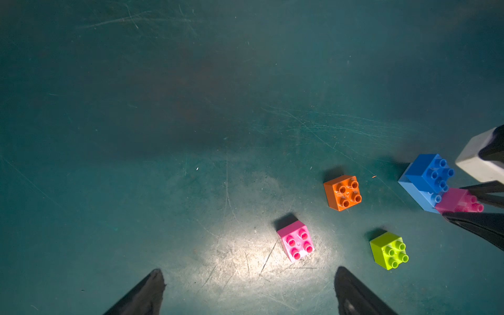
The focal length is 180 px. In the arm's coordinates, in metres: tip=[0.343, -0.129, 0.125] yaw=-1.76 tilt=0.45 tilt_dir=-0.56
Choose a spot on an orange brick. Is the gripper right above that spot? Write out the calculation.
Orange brick: at (343, 193)
Where the gripper would land: (233, 206)
Offset right in the image ≈ 0.123 m
Offset up in the image ≈ 0.013 m
Image right, in the arm's axes = (cos(yaw), sin(yaw)) = (cos(-1.76), sin(-1.76)) = (-0.188, -0.982)
Image up, in the arm's axes = (-sin(yaw), cos(yaw)) = (0.982, -0.188)
Move = offset right * image right + offset up * image up = 0.123 * (-0.188, -0.982) + 0.013 * (0.982, -0.188) = (-0.010, -0.123) m
New position = tip + move = (0.343, -0.129) + (-0.010, -0.123) = (0.333, -0.252) m
Length of the move = sqrt((-0.010)^2 + (-0.123)^2) = 0.123 m
Lined up (within 0.02 m)? 0.123 >= 0.02, so no
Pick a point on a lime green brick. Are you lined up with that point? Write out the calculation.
Lime green brick: at (389, 250)
Where the gripper would land: (233, 206)
Offset right in the image ≈ 0.190 m
Offset up in the image ≈ -0.055 m
Image right, in the arm's axes = (cos(yaw), sin(yaw)) = (cos(-1.76), sin(-1.76)) = (-0.188, -0.982)
Image up, in the arm's axes = (-sin(yaw), cos(yaw)) = (0.982, -0.188)
Move = offset right * image right + offset up * image up = 0.190 * (-0.188, -0.982) + (-0.055) * (0.982, -0.188) = (-0.090, -0.176) m
New position = tip + move = (0.343, -0.129) + (-0.090, -0.176) = (0.253, -0.305) m
Length of the move = sqrt((-0.090)^2 + (-0.176)^2) = 0.198 m
Lined up (within 0.02 m)? 0.198 >= 0.02, so no
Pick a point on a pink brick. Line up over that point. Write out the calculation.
Pink brick: at (295, 242)
Where the gripper would land: (233, 206)
Offset right in the image ≈ 0.066 m
Offset up in the image ≈ -0.034 m
Image right, in the arm's axes = (cos(yaw), sin(yaw)) = (cos(-1.76), sin(-1.76)) = (-0.188, -0.982)
Image up, in the arm's axes = (-sin(yaw), cos(yaw)) = (0.982, -0.188)
Move = offset right * image right + offset up * image up = 0.066 * (-0.188, -0.982) + (-0.034) * (0.982, -0.188) = (-0.046, -0.058) m
New position = tip + move = (0.343, -0.129) + (-0.046, -0.058) = (0.297, -0.187) m
Length of the move = sqrt((-0.046)^2 + (-0.058)^2) = 0.074 m
Lined up already (within 0.02 m)? 0.074 >= 0.02, so no
